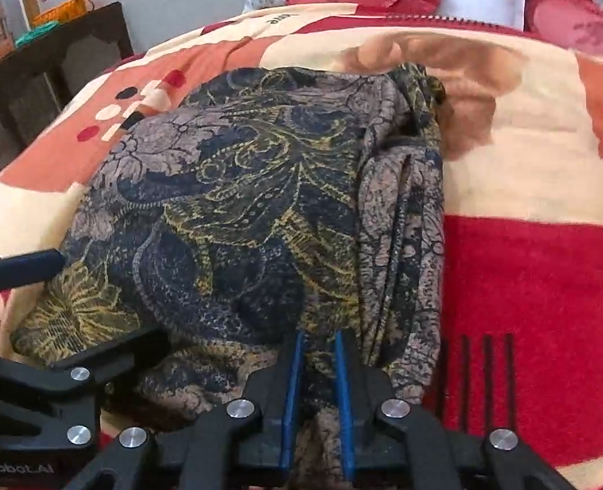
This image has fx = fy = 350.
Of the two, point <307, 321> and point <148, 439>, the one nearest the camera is point <148, 439>.
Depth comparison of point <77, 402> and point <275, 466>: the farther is point <77, 402>.
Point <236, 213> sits 13 centimeters from the camera.
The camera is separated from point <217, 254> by 12 centimeters.
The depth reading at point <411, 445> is 6 centimeters.
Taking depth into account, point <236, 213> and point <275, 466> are 9 centimeters apart.
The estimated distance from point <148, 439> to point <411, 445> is 6 centimeters.
